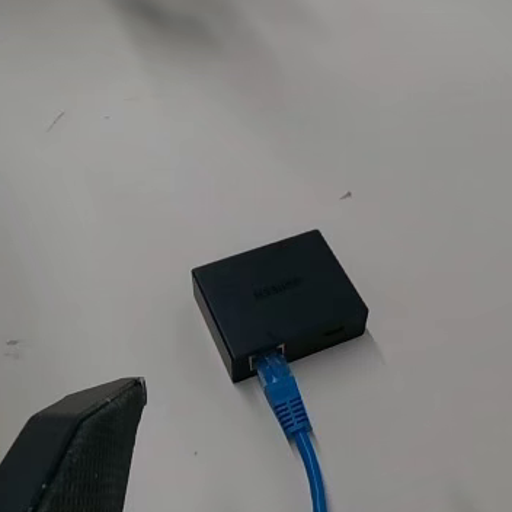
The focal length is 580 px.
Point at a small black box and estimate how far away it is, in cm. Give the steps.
Location: (284, 294)
Opposite edges: (209, 327), (347, 275)
Size in pixels = sqrt((347 - 209)**2 + (327 - 275)**2) = 147 px
True size ~ 5.4 cm
Depth = focal length * true size / size in pixels = 580 * 5.4 / 147 = 21.3 cm
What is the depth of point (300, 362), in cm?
21.6
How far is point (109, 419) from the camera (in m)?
0.084
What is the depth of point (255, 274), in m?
0.212
